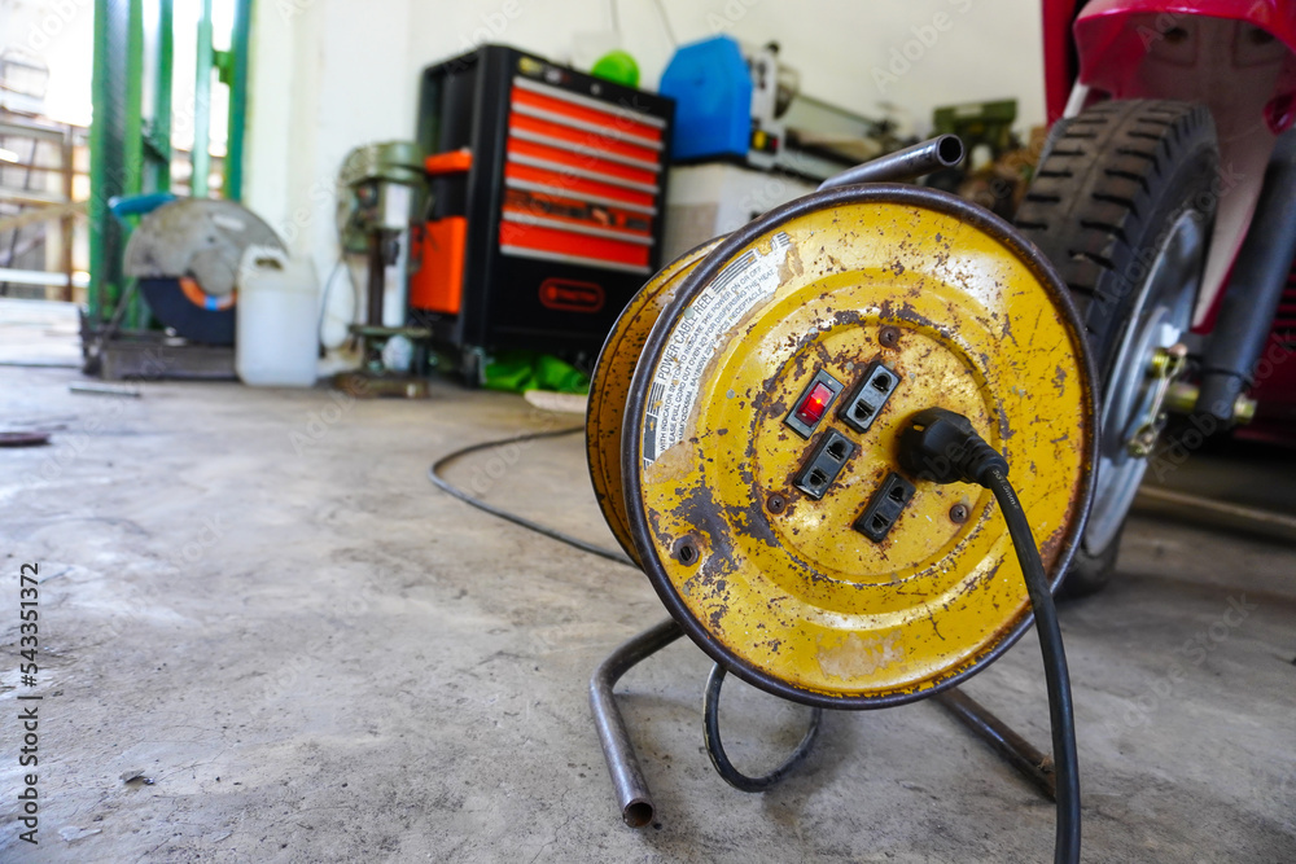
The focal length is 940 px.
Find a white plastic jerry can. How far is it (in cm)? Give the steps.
Pixel: (276, 319)
Endpoints: (272, 246), (279, 386)
Size in the image = √((279 - 272)² + (386 - 246)²) = 140 px
Actual size ≈ 32.1 cm
Depth = focal length × actual size / size in the image = 940 × 32.1 / 140 = 215.5 cm
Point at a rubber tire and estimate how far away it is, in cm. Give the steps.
Pixel: (1117, 228)
Endpoints: (1067, 593), (1133, 100)
Size in the image = √((1133 - 1067)² + (593 - 100)²) = 497 px
Actual size ≈ 43.9 cm
Depth = focal length × actual size / size in the image = 940 × 43.9 / 497 = 83.0 cm
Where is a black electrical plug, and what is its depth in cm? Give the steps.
Pixel: (948, 450)
Endpoints: (901, 433), (1007, 470)
Size in the image = √((1007 - 901)² + (470 - 433)²) = 112 px
Actual size ≈ 6.5 cm
Depth = focal length × actual size / size in the image = 940 × 6.5 / 112 = 54.6 cm
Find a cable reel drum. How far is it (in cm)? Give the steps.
Pixel: (875, 371)
Endpoints: (754, 682), (933, 192)
Size in the image = √((933 - 754)² + (682 - 192)²) = 522 px
Actual size ≈ 30.9 cm
Depth = focal length × actual size / size in the image = 940 × 30.9 / 522 = 55.6 cm
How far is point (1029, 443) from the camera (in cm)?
58.8
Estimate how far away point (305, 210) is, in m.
2.369
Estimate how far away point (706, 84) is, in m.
2.584
